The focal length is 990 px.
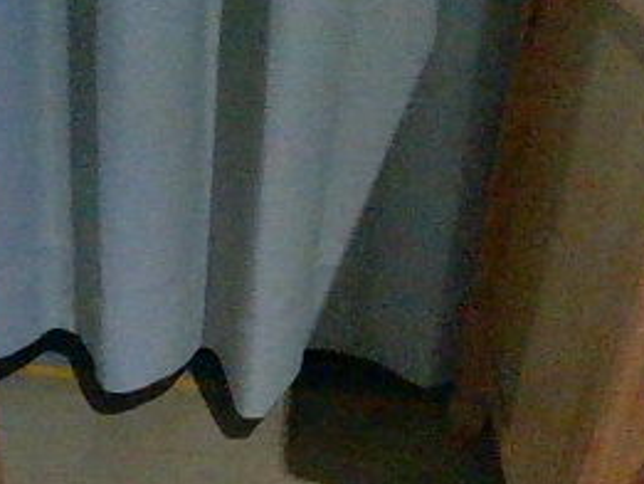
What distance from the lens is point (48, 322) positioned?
0.91 m

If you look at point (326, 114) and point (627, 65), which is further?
point (326, 114)

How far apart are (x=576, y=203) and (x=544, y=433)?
0.457 feet

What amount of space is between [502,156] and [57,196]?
37.4 centimetres

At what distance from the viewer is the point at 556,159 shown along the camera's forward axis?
2.101 ft

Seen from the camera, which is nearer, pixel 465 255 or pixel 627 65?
pixel 627 65

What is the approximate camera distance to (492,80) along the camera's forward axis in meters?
0.82

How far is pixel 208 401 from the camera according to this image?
97.1 cm

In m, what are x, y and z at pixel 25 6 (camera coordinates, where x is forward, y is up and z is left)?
(0.743, 0.178, 0.224)

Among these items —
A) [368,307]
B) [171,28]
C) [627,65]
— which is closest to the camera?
[627,65]

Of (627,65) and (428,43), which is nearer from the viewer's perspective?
(627,65)

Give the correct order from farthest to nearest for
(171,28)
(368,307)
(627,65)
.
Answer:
(368,307) > (171,28) > (627,65)

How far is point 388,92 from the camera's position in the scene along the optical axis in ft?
2.75

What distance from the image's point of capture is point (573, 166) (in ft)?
1.97

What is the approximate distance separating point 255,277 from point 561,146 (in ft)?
1.02

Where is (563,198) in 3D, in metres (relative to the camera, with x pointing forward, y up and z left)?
(0.618, 0.024, -0.143)

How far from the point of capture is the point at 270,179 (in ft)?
2.63

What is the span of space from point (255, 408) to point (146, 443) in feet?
0.35

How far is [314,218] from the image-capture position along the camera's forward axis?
84.4 centimetres

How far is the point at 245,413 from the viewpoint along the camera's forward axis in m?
0.92

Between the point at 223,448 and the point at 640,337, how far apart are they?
0.52 m

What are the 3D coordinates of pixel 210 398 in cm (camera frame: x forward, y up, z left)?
(97.6, -15.7, 11.2)

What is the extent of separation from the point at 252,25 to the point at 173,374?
33.6 centimetres
